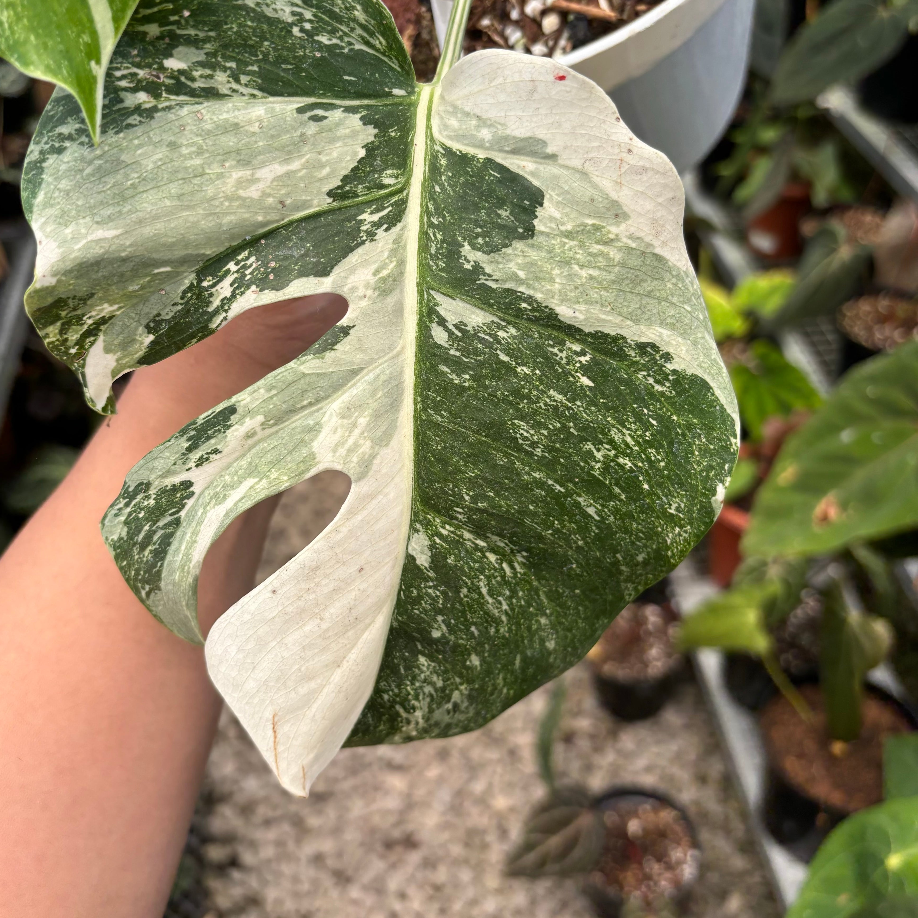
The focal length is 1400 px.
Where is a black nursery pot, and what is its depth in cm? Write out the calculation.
Pixel: (796, 817)
Opposite edges: (765, 779), (819, 846)
Size in the image = sqrt((819 - 765)^2 + (846 - 779)^2) = 86 px
Real size ≈ 5.4 cm
Distance = focal length * real size / size in the image = 1400 * 5.4 / 86 = 87.9 cm
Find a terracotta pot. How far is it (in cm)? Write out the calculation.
Pixel: (727, 543)
Opposite edges: (720, 584), (734, 506)
Size in the image = sqrt((734 - 720)^2 + (584 - 506)^2) = 79 px
Real size ≈ 5.5 cm
Distance = focal length * real size / size in the image = 1400 * 5.5 / 79 = 97.5 cm
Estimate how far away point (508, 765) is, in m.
0.97
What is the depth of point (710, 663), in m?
0.98
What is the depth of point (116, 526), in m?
0.46
